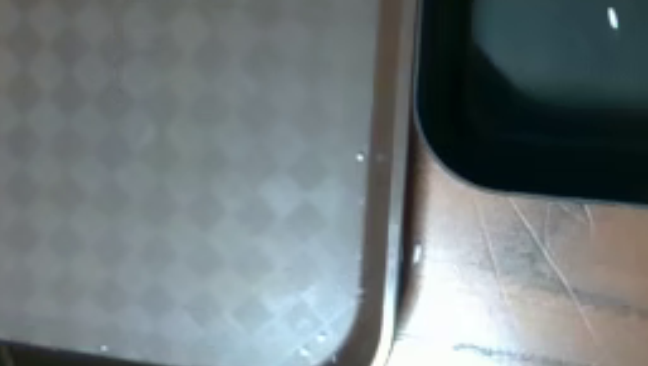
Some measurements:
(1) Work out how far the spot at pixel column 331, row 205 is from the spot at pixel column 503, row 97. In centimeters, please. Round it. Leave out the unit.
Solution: 7
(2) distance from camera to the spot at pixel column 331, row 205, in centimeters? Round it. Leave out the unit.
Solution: 28
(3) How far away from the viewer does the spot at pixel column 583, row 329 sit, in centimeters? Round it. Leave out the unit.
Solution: 26
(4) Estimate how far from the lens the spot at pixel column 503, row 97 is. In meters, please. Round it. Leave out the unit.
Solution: 0.25
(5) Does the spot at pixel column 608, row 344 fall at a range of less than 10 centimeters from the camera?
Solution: no
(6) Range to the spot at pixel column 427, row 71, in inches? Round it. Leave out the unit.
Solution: 10
